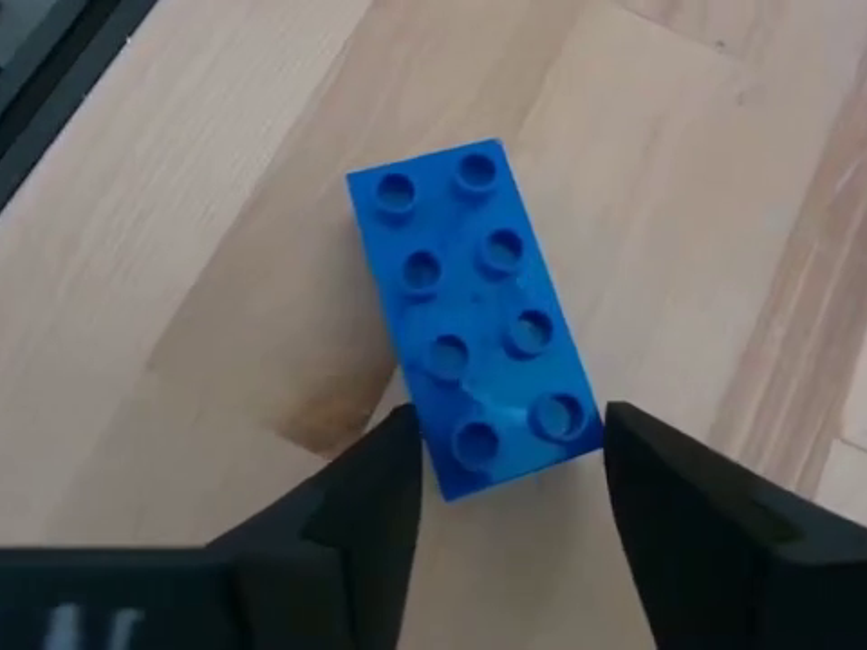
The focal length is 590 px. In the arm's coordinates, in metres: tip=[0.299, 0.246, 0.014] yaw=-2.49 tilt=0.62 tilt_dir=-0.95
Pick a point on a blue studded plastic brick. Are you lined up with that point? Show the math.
Blue studded plastic brick: at (481, 340)
Where the gripper would land if lowered straight down: (506, 428)
Gap right in the picture ≈ -0.005 m
Gap up in the picture ≈ 0.015 m
Picture right, in the arm's axes = (cos(yaw), sin(yaw)) = (cos(-2.49), sin(-2.49)) = (-0.795, -0.606)
Picture up, in the arm's axes = (-sin(yaw), cos(yaw)) = (0.606, -0.795)
Move = gap right × picture right + gap up × picture up = -0.005 × (-0.795, -0.606) + 0.015 × (0.606, -0.795) = (0.013, -0.009) m
Target = tip + move = (0.299, 0.246) + (0.013, -0.009) = (0.312, 0.237) m
Length of the move = √(0.013² + (-0.009)²) = 0.016 m
Lined up (within 0.02 m)? 0.016 < 0.02, so yes
